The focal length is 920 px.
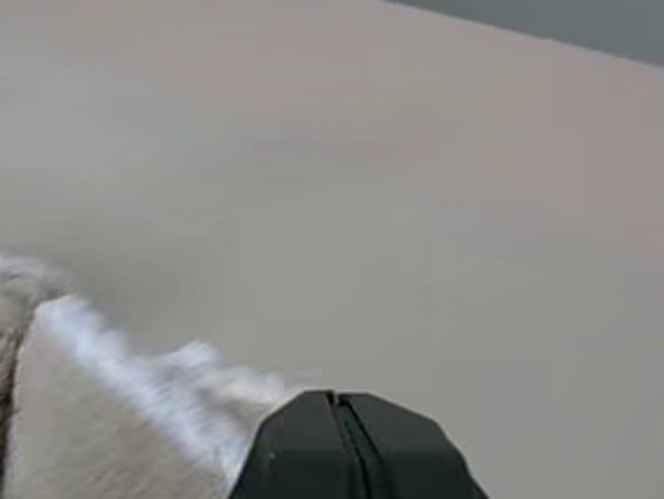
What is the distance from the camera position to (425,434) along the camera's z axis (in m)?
0.081

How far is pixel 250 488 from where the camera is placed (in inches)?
2.80

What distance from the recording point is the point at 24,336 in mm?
163

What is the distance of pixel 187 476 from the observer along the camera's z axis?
0.443 ft

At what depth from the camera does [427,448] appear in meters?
0.078

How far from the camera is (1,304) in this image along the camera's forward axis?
0.551 feet
